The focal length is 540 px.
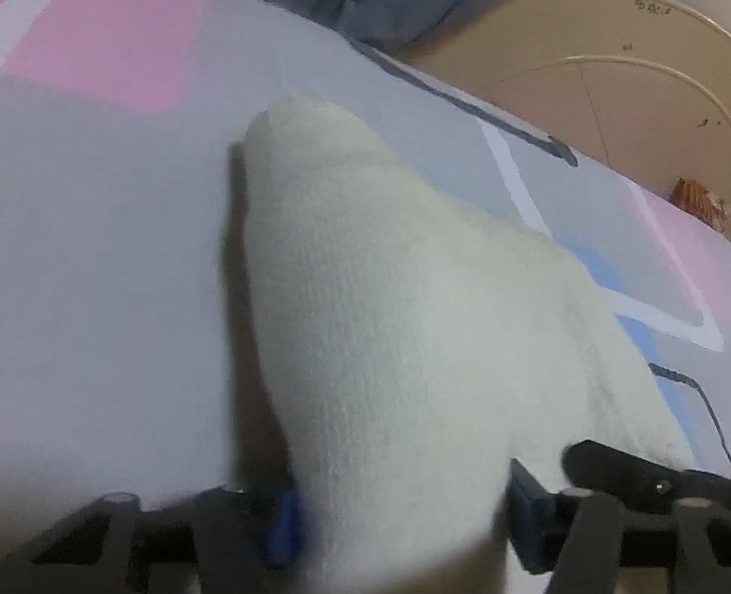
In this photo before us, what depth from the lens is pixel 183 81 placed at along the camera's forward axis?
23.6 centimetres

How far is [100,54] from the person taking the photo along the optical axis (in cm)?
21.7

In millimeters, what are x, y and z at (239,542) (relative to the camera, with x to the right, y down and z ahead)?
(-22, 40, 82)

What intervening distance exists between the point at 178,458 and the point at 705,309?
477 mm

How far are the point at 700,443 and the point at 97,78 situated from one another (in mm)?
389

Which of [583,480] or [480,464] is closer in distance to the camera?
[480,464]

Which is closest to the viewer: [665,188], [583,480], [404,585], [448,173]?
[404,585]

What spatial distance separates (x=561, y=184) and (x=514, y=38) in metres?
0.992

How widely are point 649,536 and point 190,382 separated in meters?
0.119

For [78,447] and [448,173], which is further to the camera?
[448,173]

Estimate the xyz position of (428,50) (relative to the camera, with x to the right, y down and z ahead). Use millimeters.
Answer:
(140, -596, 1211)

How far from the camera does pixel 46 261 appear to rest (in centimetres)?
14.2

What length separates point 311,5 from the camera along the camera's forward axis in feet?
3.354

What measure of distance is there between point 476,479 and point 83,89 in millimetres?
210

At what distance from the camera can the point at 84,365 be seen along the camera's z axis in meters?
0.130

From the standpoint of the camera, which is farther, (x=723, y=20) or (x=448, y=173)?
(x=723, y=20)

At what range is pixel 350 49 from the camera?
1.180 ft

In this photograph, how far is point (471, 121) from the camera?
0.388m

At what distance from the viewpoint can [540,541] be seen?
10.7cm

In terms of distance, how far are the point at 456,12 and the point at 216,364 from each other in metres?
1.137

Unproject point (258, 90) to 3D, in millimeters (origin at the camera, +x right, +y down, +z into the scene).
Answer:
(-56, -107, 263)

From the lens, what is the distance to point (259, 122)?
0.674 feet

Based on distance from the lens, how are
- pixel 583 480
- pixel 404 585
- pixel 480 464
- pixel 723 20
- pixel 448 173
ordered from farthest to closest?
pixel 723 20, pixel 448 173, pixel 583 480, pixel 480 464, pixel 404 585
